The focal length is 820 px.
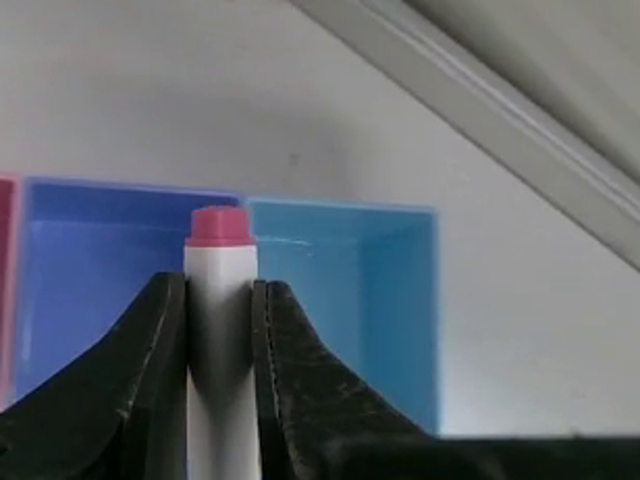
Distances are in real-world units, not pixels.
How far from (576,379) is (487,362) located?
0.05m

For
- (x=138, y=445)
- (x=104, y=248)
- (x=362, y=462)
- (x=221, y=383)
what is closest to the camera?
(x=362, y=462)

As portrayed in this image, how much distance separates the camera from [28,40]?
1.097 ft

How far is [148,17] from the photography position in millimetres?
355

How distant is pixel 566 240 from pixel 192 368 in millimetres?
309

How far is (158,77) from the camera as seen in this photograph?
1.155 ft

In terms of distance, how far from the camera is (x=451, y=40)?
43.0 cm

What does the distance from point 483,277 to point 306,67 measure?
0.13m

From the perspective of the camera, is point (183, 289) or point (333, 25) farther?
point (333, 25)

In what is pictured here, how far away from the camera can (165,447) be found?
10.2 cm

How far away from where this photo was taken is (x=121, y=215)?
311 millimetres

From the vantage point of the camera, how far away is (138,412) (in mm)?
85

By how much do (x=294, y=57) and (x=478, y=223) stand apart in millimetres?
119

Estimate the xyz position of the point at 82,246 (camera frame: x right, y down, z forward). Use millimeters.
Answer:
(-97, 3, 324)

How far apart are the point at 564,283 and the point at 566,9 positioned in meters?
0.13

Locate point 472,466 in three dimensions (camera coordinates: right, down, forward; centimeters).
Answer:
(0.6, 0.9, 3.4)

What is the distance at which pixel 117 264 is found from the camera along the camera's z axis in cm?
32.9

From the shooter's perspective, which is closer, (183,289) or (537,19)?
(183,289)

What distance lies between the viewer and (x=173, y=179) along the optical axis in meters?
0.35

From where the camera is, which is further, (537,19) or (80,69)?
(537,19)

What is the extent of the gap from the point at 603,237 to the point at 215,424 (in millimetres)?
332

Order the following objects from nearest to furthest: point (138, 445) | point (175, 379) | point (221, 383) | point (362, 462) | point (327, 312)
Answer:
1. point (362, 462)
2. point (138, 445)
3. point (175, 379)
4. point (221, 383)
5. point (327, 312)

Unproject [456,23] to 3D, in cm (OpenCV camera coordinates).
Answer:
(7.2, -11.5, 43.4)
